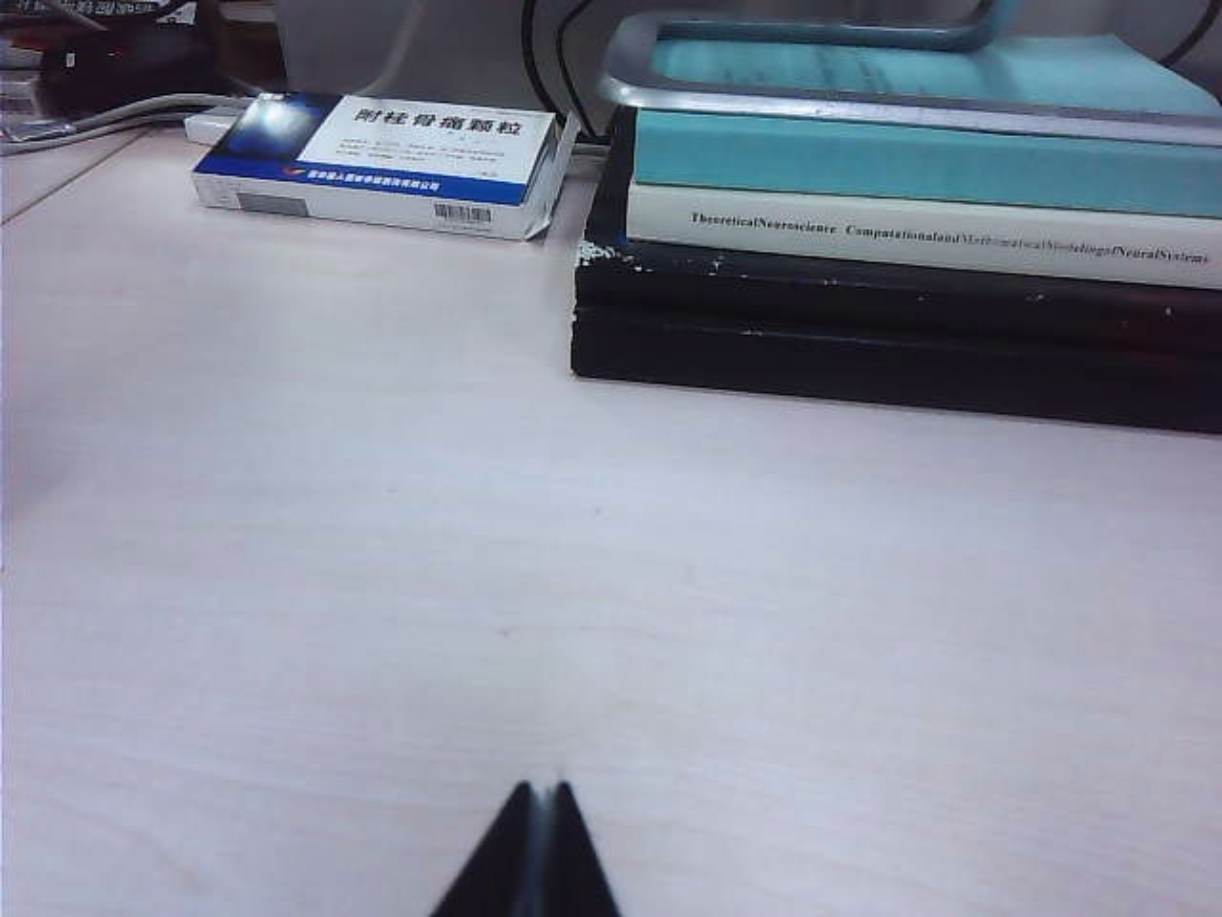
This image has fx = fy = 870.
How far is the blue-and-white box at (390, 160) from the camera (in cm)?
49.0
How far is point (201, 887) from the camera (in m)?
0.20
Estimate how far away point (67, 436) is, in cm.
32.3
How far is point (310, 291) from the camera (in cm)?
41.9
